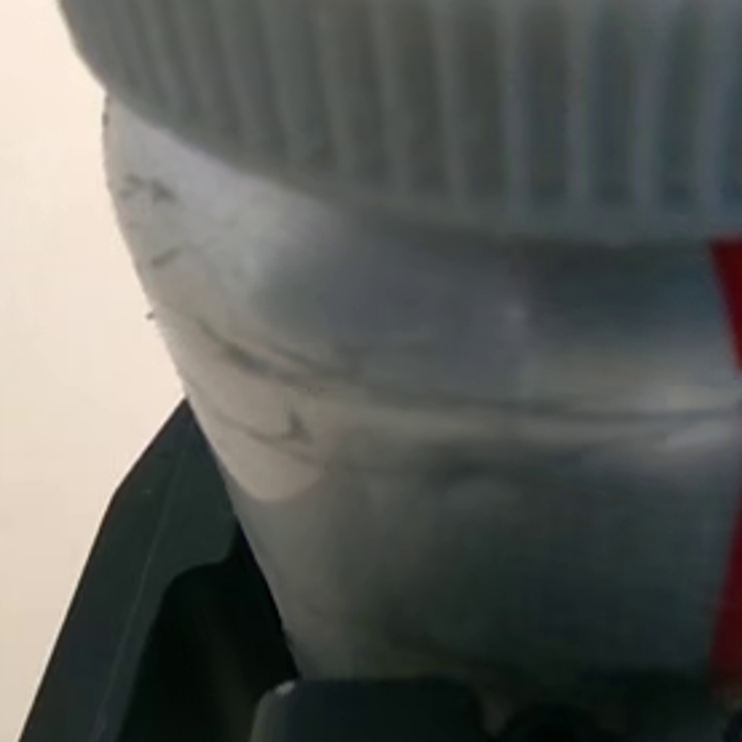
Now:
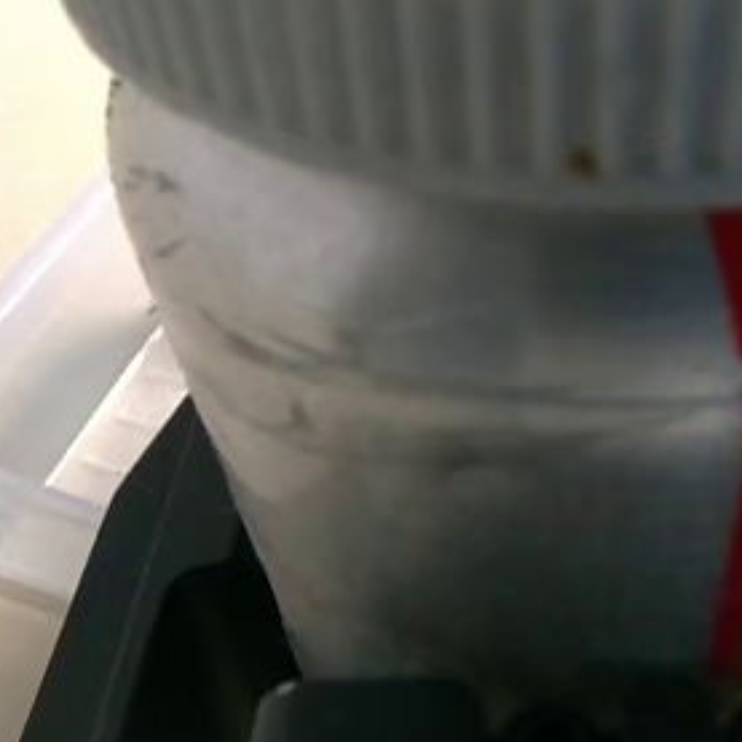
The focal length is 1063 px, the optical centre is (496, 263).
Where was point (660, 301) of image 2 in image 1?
moved
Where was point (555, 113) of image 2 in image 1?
moved
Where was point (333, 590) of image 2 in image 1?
on the gripper
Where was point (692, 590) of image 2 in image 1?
on the gripper
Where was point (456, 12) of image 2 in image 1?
moved
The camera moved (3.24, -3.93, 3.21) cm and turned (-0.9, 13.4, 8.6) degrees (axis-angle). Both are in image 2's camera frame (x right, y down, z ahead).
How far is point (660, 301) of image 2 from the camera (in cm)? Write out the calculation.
Match in image 1: it moved, so can't triangulate
Depth by eye ~ 5.1 cm
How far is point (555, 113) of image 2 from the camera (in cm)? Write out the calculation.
Match in image 1: it moved, so can't triangulate
Depth by eye ~ 4.6 cm
